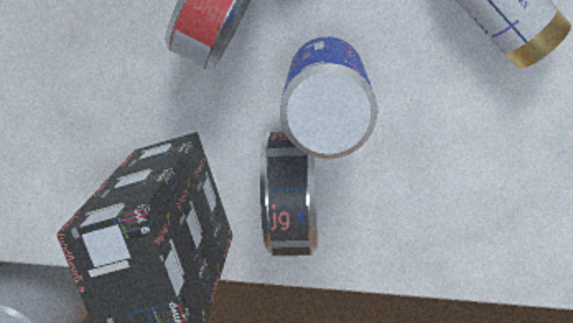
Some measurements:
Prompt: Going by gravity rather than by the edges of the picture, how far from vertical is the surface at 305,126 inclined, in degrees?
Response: 90

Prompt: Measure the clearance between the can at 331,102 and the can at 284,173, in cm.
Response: 1.0

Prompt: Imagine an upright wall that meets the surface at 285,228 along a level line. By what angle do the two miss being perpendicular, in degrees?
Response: 13

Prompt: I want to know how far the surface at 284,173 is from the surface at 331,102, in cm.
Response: 8.6

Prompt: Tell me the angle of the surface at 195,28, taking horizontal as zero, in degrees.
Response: 22

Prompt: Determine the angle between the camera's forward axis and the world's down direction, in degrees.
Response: 17

